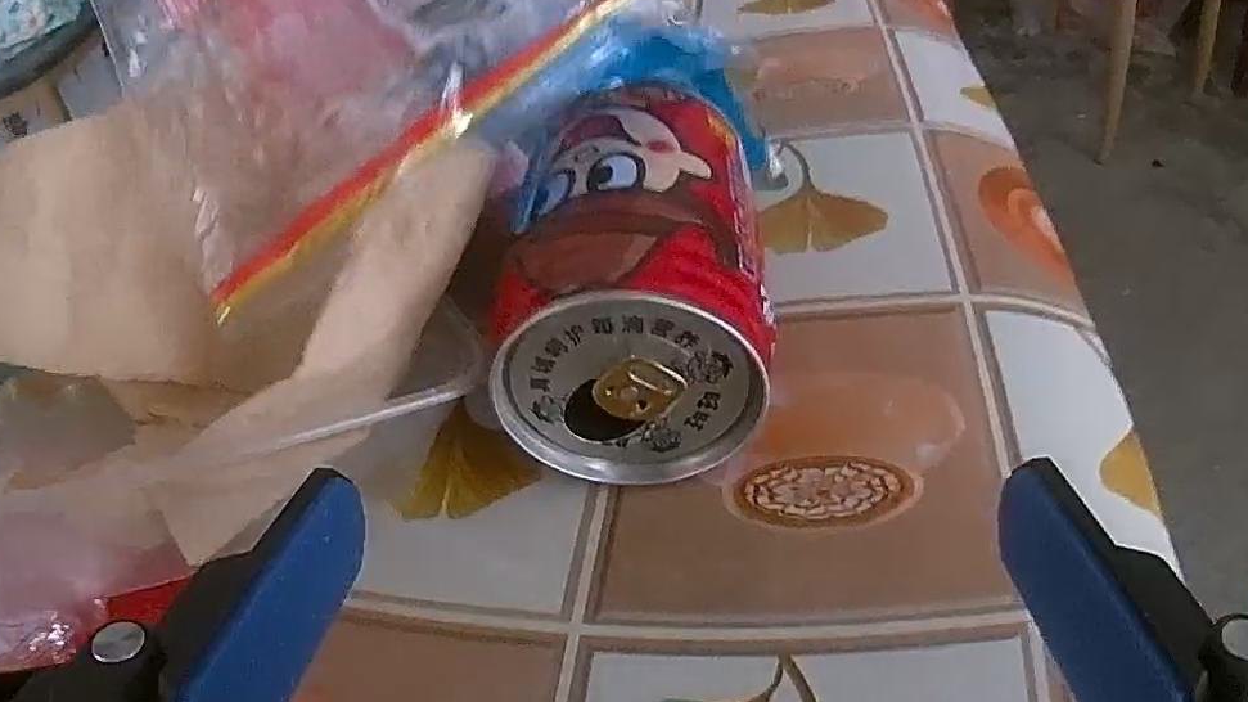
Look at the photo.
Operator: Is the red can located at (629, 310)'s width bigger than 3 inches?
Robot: nope
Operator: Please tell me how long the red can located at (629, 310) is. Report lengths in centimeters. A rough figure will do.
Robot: Probably 10 centimeters.
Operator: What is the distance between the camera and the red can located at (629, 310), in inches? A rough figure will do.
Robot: Roughly 6 inches from the viewpoint.
